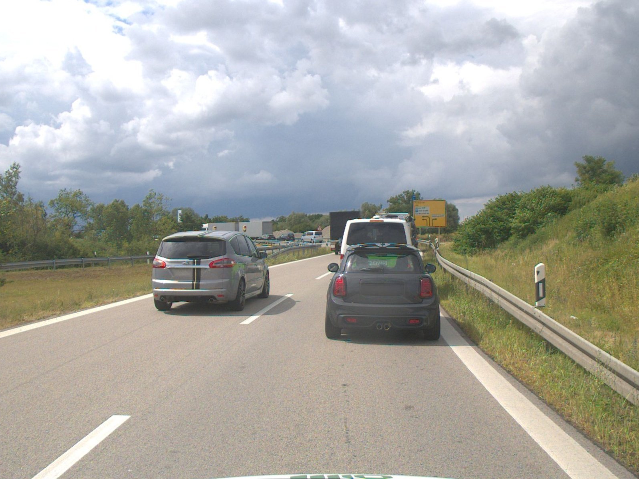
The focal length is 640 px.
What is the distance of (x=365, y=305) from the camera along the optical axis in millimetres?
9431

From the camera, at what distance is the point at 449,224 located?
80.1 metres

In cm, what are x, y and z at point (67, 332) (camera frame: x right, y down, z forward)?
(-414, 146, 1051)

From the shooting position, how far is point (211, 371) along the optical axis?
7.36 meters

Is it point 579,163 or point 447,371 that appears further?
point 579,163

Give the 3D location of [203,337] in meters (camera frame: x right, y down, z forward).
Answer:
(-1.77, 1.42, 9.77)

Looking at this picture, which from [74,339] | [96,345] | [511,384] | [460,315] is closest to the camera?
[511,384]

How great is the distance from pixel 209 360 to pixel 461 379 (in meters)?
3.08

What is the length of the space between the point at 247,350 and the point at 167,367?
1.36m

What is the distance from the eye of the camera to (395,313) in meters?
9.29

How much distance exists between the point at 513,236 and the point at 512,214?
3.32 meters

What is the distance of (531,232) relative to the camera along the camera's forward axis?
4986 cm

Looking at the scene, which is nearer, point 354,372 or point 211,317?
point 354,372

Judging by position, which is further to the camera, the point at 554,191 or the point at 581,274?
the point at 554,191

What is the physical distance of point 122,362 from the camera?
7867 millimetres

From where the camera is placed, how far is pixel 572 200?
48.7 meters

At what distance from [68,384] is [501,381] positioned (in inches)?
180

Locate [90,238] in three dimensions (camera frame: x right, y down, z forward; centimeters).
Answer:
(-2806, -8, 7827)

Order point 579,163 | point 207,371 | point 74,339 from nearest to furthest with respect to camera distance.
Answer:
point 207,371, point 74,339, point 579,163

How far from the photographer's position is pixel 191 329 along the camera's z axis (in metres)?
10.8

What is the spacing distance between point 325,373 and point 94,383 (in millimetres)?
2507

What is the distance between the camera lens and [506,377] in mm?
7194

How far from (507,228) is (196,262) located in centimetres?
4746
